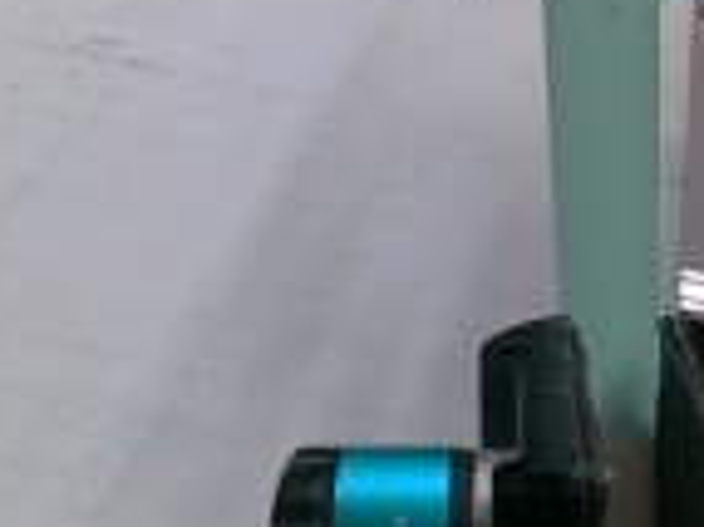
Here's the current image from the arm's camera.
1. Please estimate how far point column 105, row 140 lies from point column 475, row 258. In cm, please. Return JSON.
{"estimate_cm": 12.2}
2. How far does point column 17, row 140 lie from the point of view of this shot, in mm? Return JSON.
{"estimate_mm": 347}
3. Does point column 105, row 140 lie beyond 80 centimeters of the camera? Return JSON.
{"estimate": false}
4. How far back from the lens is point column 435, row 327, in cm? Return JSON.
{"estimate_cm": 28.9}
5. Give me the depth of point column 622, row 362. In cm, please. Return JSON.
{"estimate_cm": 9.6}
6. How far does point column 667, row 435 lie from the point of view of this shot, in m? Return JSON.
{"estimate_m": 0.089}
